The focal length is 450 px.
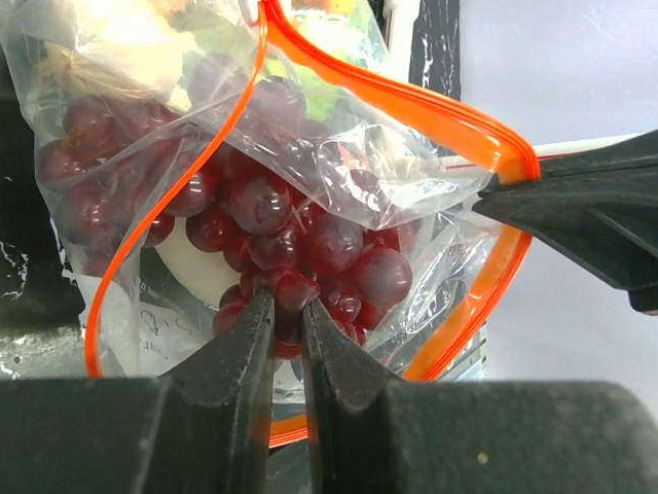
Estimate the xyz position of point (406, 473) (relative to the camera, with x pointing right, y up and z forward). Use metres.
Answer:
(0.005, -0.016, 0.032)

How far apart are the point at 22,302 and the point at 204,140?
0.126m

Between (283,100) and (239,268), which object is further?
(239,268)

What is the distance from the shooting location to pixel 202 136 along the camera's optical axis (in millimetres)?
134

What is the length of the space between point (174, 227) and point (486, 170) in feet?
0.362

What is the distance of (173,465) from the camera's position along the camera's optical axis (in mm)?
40

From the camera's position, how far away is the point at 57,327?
0.657 feet

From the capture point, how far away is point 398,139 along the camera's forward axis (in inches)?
5.71

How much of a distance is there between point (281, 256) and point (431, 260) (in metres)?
0.063

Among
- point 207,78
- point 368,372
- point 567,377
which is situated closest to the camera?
point 368,372

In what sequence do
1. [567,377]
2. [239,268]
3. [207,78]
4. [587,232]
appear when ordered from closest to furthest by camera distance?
[207,78] → [239,268] → [587,232] → [567,377]

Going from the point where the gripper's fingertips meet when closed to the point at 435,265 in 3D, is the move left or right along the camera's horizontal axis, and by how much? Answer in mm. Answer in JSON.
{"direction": "right", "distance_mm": 56}

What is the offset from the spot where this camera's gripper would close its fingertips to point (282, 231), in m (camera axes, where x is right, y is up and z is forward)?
(-0.001, 0.024, -0.004)

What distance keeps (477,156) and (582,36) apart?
0.550 m

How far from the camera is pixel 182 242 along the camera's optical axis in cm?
15.6

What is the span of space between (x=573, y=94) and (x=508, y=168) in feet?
1.720

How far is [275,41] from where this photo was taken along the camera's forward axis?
0.450 feet

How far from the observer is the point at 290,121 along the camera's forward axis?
0.133 metres

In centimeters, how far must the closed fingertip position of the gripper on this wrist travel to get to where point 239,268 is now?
2.2

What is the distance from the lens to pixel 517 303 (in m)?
0.661

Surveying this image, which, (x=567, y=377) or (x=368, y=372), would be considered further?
(x=567, y=377)

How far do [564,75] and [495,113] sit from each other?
0.306 ft

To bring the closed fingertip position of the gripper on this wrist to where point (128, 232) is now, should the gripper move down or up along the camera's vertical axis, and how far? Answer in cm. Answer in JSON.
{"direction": "up", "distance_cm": 2.4}

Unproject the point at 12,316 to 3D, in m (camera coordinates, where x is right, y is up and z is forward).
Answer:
(-0.140, -0.031, 0.184)

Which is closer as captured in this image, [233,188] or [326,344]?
[326,344]

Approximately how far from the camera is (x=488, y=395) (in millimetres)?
34

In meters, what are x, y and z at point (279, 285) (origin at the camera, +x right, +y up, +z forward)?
(-0.016, -0.012, 0.142)
